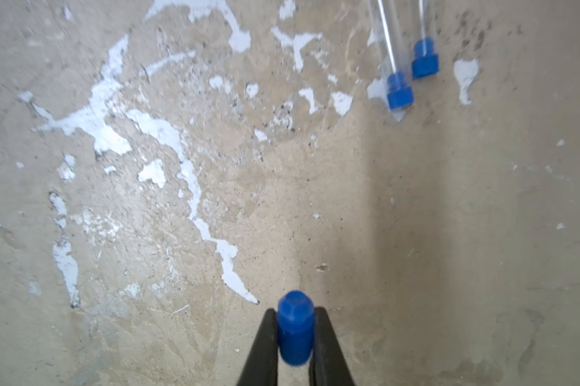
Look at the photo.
(1) Given the test tube at column 395, row 65 and the blue stopper at column 296, row 306, return the one closer to the camera.
Solution: The blue stopper
(2) The blue stopper at column 296, row 306 and the test tube at column 395, row 65: distance? No need to be exact.
Solution: 16cm
